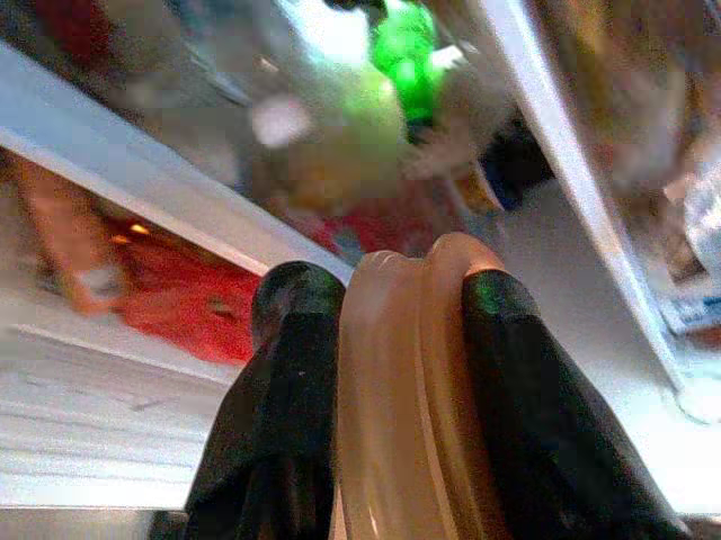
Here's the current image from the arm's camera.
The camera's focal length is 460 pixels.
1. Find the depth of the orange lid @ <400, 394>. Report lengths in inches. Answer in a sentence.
I'd say 2.7 inches.
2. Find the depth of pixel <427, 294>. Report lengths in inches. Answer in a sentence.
I'd say 3.3 inches.
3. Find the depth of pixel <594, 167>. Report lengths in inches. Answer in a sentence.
I'd say 7.1 inches.
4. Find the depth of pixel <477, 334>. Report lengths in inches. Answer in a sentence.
I'd say 2.9 inches.
